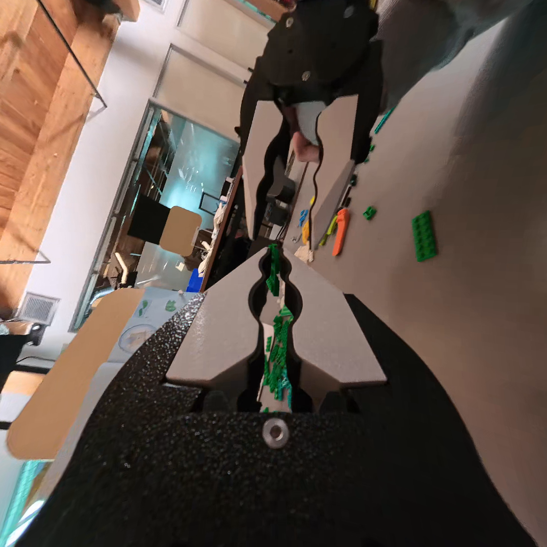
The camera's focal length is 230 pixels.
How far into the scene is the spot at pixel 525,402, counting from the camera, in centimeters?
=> 12.2 centimeters
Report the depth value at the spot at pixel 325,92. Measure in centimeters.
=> 15.8 centimeters
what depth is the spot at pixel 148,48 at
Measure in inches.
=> 138.2 inches
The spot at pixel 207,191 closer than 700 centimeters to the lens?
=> Yes
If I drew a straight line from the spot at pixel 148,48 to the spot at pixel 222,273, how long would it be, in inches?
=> 161.1 inches
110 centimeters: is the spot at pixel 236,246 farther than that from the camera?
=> Yes
